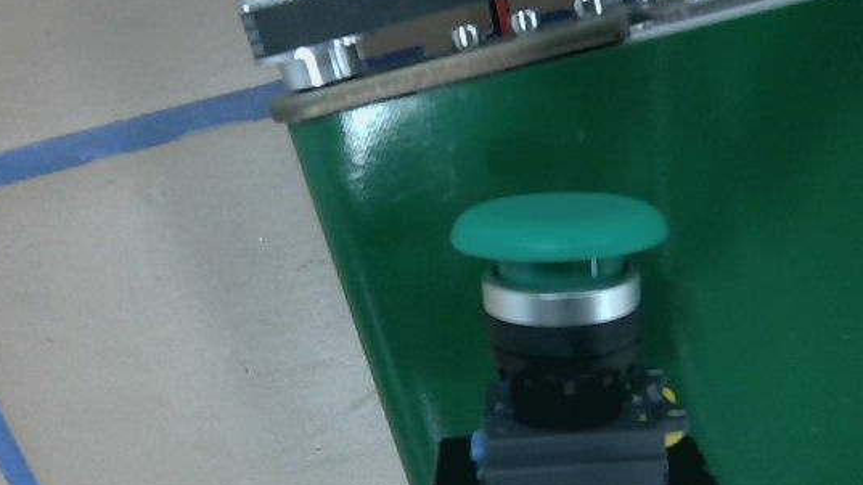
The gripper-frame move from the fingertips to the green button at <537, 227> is 0.7 cm left, 6.0 cm up and 3.3 cm back.
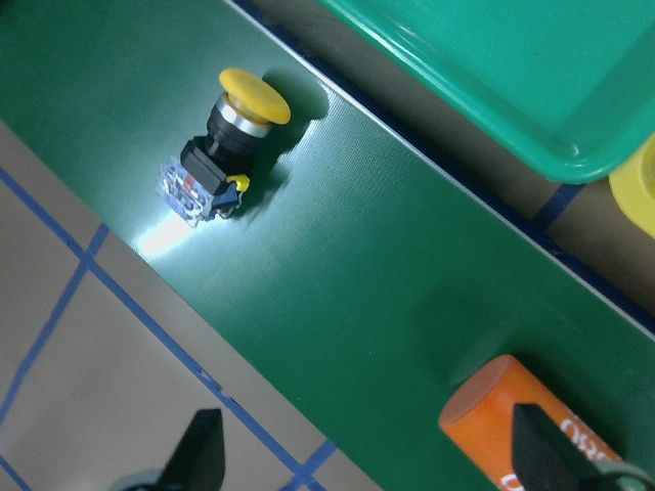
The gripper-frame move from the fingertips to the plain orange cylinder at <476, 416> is 5.3 cm right, 2.3 cm down and 4.7 cm forward.
